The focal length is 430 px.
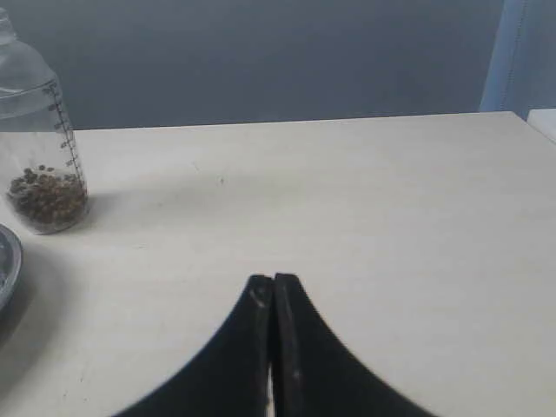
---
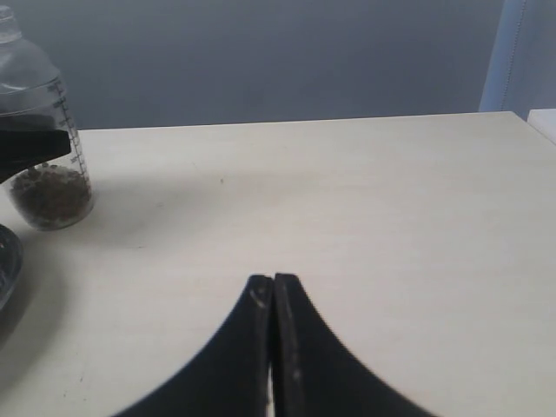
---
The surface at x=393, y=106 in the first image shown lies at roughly 943 mm from the camera.
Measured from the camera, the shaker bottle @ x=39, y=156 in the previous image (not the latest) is 389 mm away.
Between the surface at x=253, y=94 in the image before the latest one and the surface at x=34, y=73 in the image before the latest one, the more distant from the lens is the surface at x=253, y=94 in the image before the latest one.
